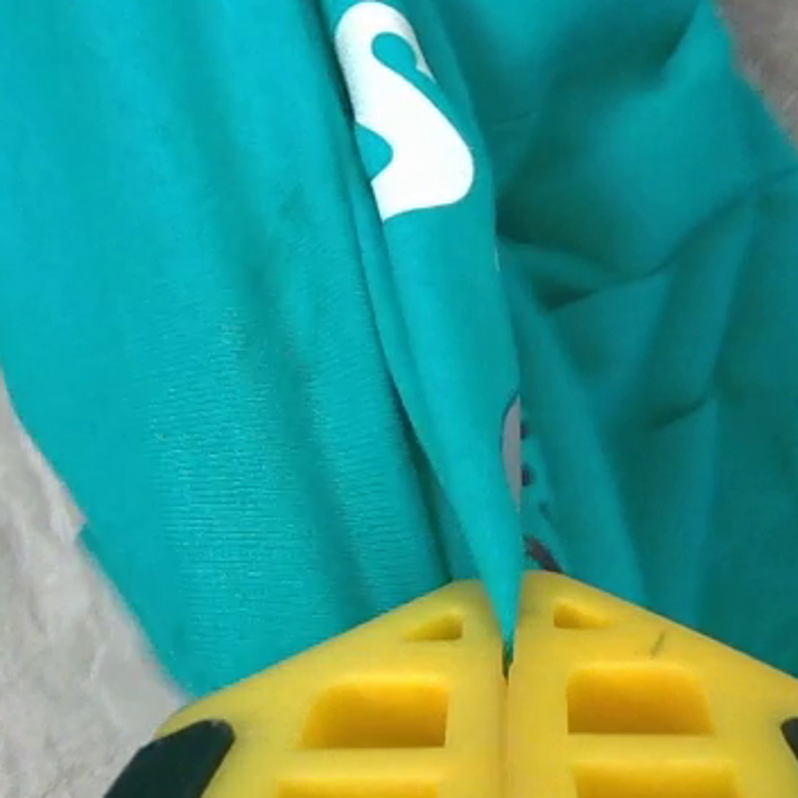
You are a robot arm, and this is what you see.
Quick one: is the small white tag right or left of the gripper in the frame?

left

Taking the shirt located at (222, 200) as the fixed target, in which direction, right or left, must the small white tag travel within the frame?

left

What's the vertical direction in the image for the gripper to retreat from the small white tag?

down

